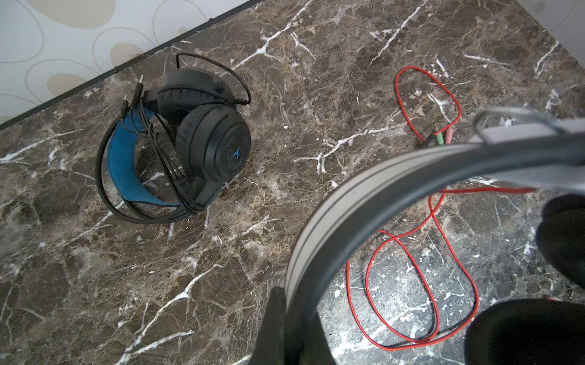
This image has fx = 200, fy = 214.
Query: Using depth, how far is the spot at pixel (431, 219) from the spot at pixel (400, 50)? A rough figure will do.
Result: 29 cm
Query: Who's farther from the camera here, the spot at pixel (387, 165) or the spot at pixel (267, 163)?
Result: The spot at pixel (267, 163)
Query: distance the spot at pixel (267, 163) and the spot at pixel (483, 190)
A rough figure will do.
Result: 35 cm
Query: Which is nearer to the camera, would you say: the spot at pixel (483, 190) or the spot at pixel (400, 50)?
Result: The spot at pixel (483, 190)
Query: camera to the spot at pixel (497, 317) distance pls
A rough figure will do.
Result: 15 cm
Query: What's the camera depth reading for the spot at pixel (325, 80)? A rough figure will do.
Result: 36 cm
